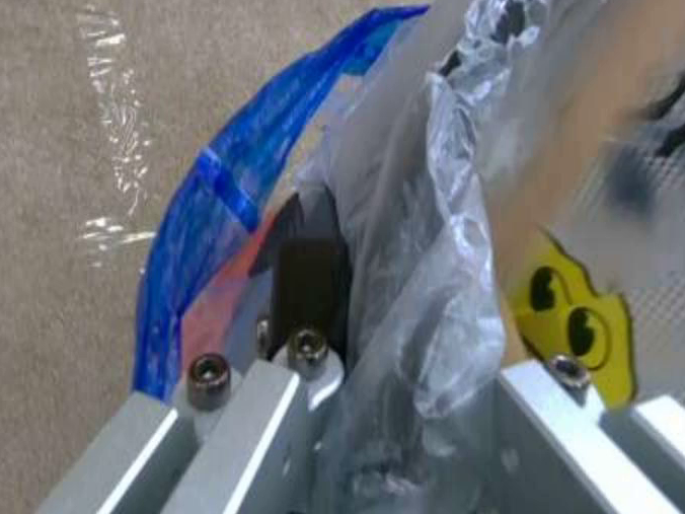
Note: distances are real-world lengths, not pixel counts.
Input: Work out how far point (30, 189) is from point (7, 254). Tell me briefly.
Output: Around 4.5cm, point to point.
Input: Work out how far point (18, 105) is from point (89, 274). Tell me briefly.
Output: Around 12.5cm, point to point.
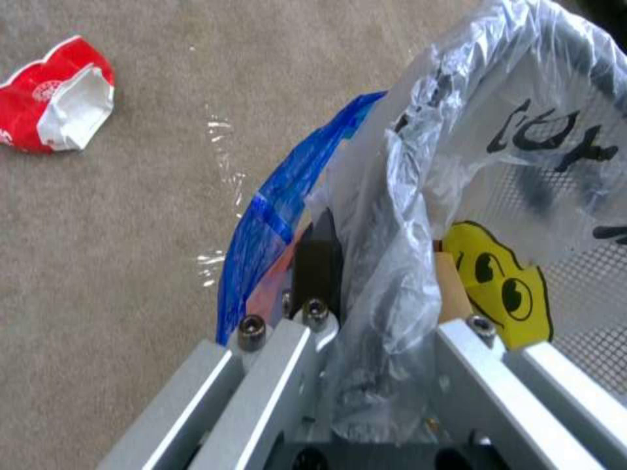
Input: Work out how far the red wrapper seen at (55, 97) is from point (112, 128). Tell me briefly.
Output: Around 7.1cm, point to point.
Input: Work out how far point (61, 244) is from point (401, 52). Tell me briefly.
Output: Around 80.4cm, point to point.
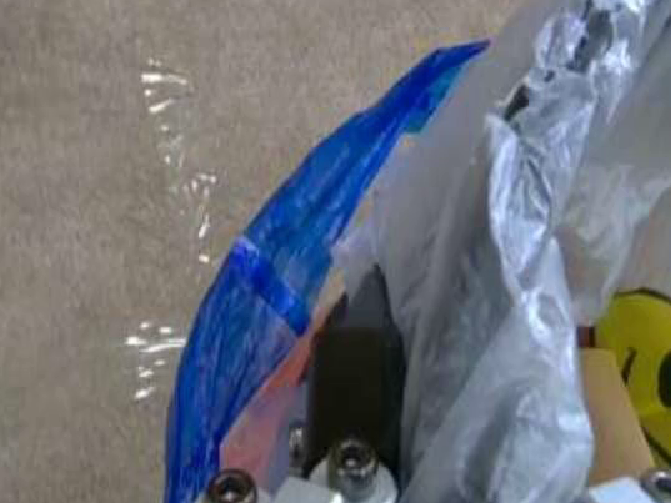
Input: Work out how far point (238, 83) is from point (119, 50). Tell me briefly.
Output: Around 9.7cm, point to point.
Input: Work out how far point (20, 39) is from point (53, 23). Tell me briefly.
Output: Around 2.7cm, point to point.
